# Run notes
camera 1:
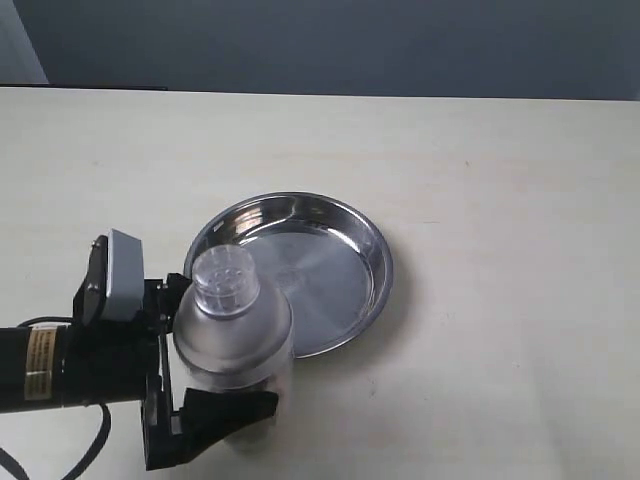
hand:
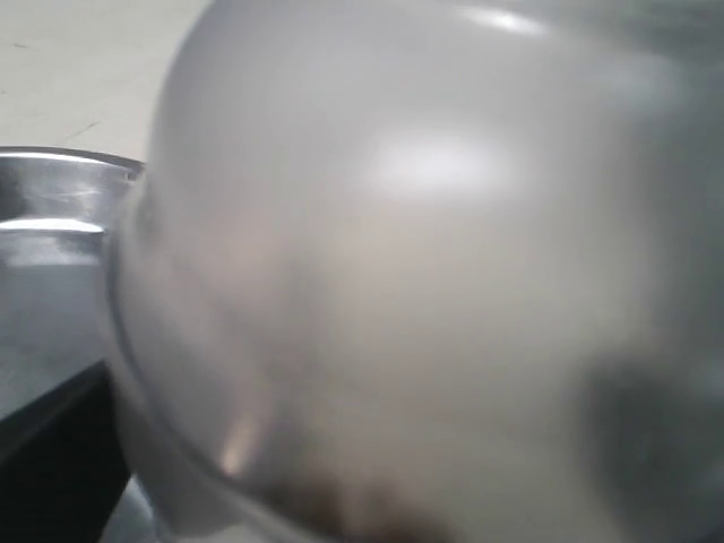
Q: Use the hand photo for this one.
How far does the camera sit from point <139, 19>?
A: 52.8 cm.
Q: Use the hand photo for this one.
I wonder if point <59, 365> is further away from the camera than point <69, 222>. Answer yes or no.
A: No.
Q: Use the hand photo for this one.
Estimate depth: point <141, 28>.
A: 50.8 cm.
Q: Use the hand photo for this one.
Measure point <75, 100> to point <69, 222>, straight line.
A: 14.9 cm.
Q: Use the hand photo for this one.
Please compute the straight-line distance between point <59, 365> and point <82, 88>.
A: 25.6 cm.
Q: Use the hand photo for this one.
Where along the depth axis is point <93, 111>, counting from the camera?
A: 38.0 cm.
